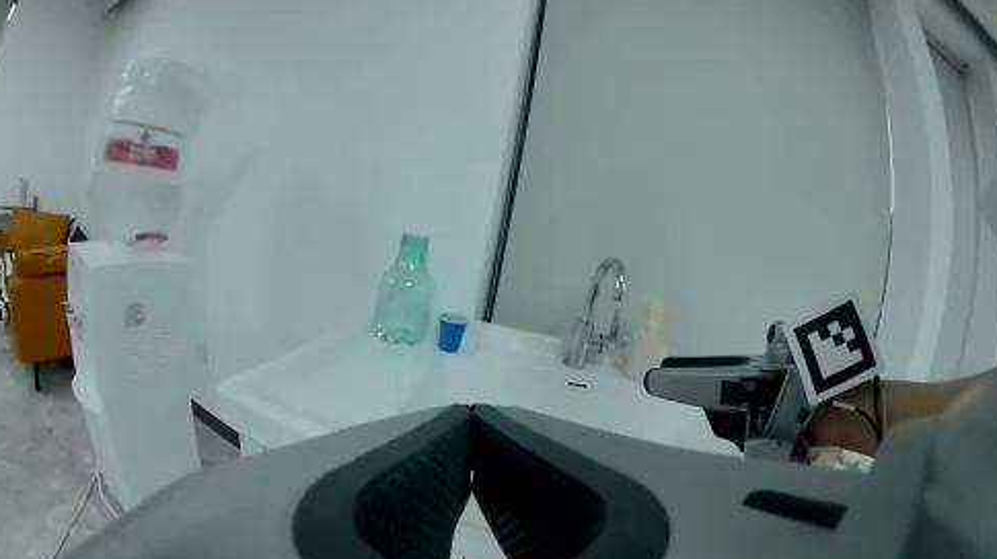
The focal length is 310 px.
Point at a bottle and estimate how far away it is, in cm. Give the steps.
Position in the image: (408, 292)
Opposite edges: (380, 285), (435, 294)
Size in the image = √((435 - 380)² + (294 - 285)²) = 56 px
Physical size ≈ 12.2 cm
Distance = focal length · physical size / size in the image = 310 · 12.2 / 56 = 67.5 cm
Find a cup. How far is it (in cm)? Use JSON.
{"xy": [455, 329], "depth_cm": 67.4}
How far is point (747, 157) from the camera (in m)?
0.744
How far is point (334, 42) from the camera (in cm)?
88.7
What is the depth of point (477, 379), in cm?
56.3
